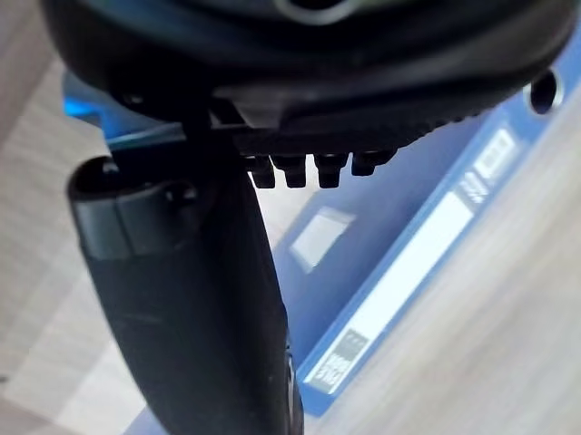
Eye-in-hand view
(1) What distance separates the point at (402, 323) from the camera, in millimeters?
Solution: 197 mm
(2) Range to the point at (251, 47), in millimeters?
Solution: 43 mm
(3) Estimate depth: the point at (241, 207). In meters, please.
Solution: 0.064 m
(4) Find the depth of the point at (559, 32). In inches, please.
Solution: 1.6 in
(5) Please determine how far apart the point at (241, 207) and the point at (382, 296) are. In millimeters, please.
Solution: 142 mm
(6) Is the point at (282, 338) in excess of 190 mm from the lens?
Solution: no
